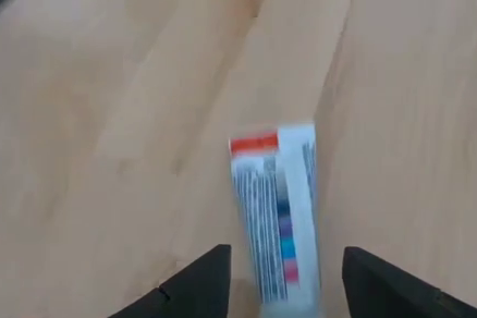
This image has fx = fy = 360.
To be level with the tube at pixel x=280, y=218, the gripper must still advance 1.7 cm.
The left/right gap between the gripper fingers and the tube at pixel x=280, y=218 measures 0.4 cm left.
